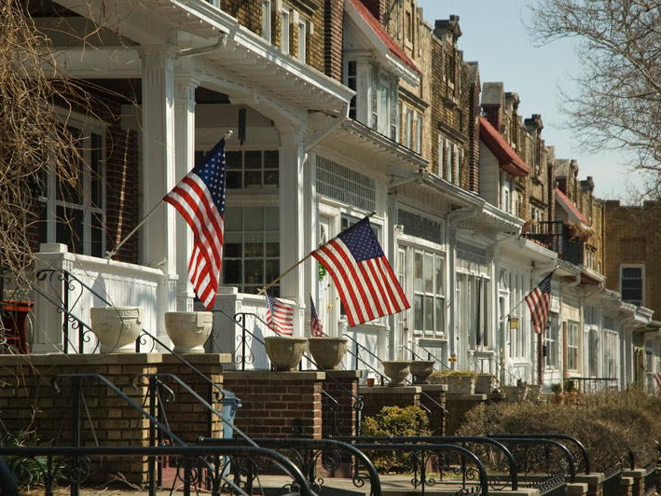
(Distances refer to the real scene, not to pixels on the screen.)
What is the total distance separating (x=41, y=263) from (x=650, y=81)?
15.5 m

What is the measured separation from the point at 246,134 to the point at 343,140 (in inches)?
81.5

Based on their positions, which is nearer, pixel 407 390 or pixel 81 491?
pixel 81 491

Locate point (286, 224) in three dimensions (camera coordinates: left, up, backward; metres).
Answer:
(0.67, 0.36, -17.30)

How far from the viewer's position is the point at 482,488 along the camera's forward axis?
31.6 feet

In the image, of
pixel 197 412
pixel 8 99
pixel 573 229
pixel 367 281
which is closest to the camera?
pixel 8 99

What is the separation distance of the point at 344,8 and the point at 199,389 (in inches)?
476

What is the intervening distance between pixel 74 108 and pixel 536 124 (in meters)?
28.8

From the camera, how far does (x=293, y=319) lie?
670 inches

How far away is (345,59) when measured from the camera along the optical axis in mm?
22030

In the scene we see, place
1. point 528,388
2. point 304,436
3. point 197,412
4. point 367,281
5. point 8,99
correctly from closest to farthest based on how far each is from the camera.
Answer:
point 8,99
point 197,412
point 304,436
point 367,281
point 528,388

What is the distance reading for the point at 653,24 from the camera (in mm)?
21650

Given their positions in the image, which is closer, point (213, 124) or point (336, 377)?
point (336, 377)

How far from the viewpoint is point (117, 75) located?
1372 cm

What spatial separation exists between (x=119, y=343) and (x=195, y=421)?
1.21 m

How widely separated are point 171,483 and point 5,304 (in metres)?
2.27

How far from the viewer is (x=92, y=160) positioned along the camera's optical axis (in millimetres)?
16374

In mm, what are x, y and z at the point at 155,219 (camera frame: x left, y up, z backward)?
(2055, 334, -13300)

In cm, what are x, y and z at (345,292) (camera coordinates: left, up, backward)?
(-21, -63, -1603)

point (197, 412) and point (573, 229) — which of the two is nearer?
point (197, 412)

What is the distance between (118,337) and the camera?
33.9 ft

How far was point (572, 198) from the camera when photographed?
48.6 meters

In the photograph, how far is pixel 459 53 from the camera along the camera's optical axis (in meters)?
29.6
